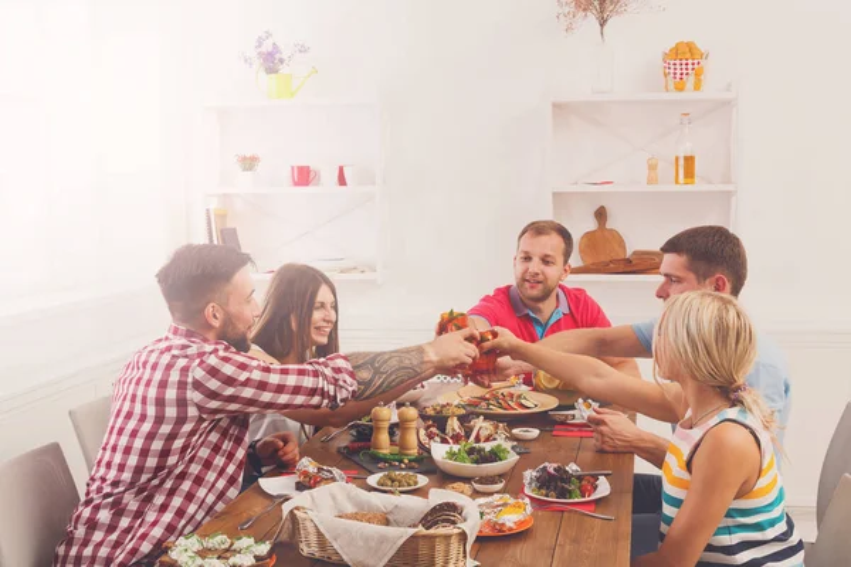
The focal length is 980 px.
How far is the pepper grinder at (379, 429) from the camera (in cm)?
233.6
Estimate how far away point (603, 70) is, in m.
3.992
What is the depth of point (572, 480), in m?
2.012
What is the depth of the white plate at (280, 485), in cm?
208.8
